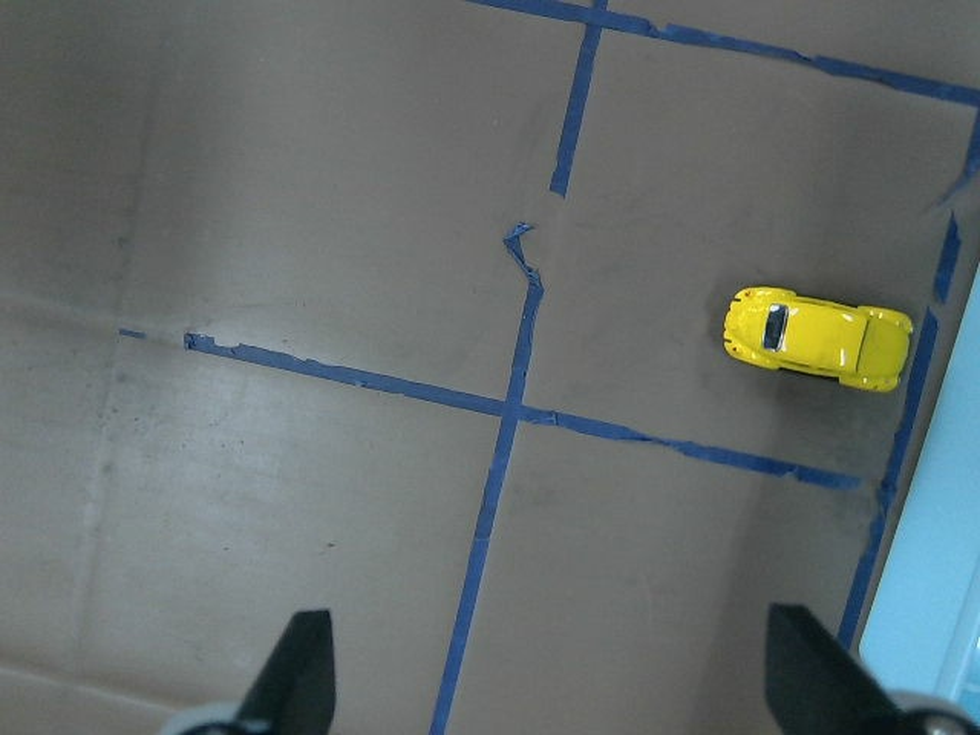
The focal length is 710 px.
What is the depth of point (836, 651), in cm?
12.4
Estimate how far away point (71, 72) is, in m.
0.433
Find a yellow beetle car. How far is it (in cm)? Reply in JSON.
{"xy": [777, 328], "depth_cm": 40.1}
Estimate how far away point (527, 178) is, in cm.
42.8
